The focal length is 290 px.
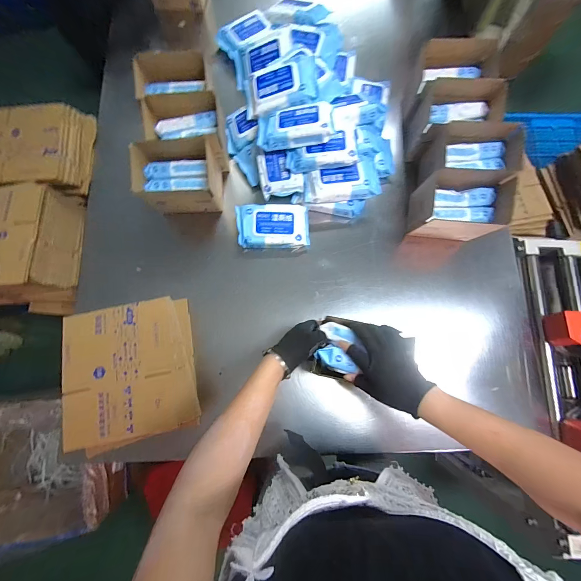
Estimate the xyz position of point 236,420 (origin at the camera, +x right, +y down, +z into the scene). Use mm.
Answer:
(-72, 172, 387)

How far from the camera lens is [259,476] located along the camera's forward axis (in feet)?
2.504

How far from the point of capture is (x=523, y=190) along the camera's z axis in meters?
1.139

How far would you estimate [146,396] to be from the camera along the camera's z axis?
56.7 centimetres

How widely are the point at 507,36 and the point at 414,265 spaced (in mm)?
1000

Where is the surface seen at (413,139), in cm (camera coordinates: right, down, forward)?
(33.4, -41.0, 79.3)

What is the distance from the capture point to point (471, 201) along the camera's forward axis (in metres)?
0.676

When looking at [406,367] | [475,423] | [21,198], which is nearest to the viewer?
[475,423]

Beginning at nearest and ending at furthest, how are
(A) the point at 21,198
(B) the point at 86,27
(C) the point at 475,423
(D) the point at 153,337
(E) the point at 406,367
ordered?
(C) the point at 475,423 → (E) the point at 406,367 → (D) the point at 153,337 → (A) the point at 21,198 → (B) the point at 86,27

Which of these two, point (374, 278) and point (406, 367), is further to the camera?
point (374, 278)

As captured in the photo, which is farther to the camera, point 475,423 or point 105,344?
point 105,344

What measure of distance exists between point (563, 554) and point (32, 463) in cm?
180.6

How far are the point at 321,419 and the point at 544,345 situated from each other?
606 millimetres

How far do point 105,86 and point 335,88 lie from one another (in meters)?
0.683

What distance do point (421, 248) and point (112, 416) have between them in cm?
80.5

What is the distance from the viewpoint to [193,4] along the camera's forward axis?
0.939 metres

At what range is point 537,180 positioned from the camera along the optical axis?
3.555 ft

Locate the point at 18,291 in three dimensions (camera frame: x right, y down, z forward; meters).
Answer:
(-0.812, 0.004, 0.870)

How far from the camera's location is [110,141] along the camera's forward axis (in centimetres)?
83.5

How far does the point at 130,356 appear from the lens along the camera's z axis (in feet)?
1.924

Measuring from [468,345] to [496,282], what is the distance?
18.4 centimetres

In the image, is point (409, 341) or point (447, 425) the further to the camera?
point (409, 341)

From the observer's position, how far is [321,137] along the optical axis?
67.8cm
